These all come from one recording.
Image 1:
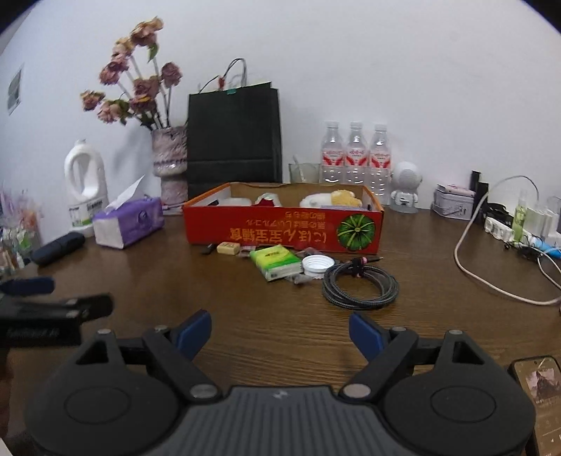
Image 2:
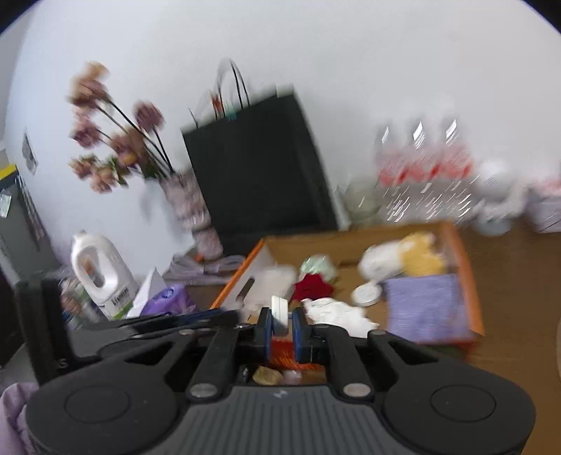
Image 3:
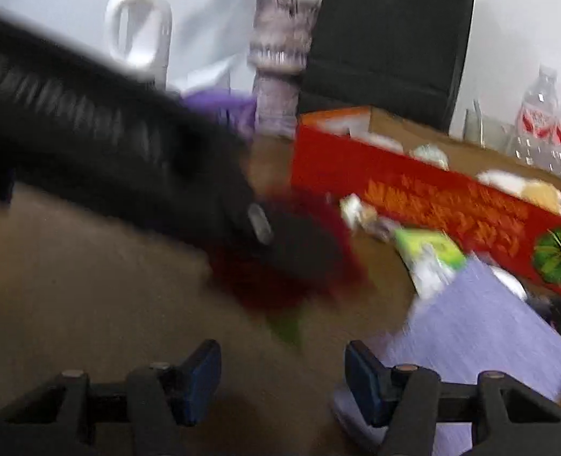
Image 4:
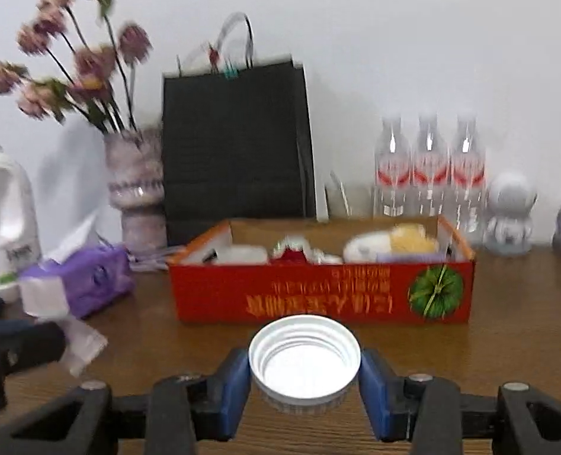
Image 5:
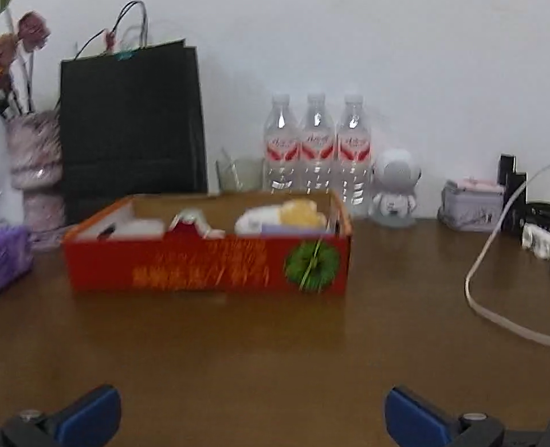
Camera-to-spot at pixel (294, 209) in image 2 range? That's 477 mm.
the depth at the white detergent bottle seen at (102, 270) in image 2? About 479 mm from the camera.
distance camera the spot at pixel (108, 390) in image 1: It's about 47 mm away.
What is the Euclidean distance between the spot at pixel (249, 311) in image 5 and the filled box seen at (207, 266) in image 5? It's about 67 mm.
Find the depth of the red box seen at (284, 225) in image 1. Somewhere near 388 mm.
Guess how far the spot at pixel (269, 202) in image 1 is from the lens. Looks like 515 mm.
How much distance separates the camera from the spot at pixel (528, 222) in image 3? Somewhere near 297 mm.
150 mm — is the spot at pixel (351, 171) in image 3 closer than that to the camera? nope
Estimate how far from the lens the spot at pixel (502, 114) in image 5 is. It's about 711 mm away.
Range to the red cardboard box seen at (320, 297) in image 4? Roughly 433 mm from the viewpoint.
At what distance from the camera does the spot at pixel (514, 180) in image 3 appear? Close to 441 mm.
